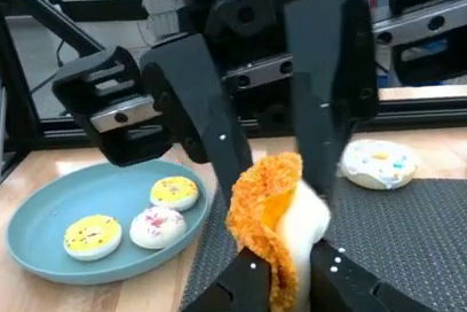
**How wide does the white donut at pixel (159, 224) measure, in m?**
0.046 meters wide.

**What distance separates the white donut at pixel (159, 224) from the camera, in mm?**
About 325 millimeters.

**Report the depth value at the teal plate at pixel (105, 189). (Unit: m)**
Depth: 0.402 meters.

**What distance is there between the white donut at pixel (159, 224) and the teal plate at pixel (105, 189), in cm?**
It's about 11.3 centimeters.

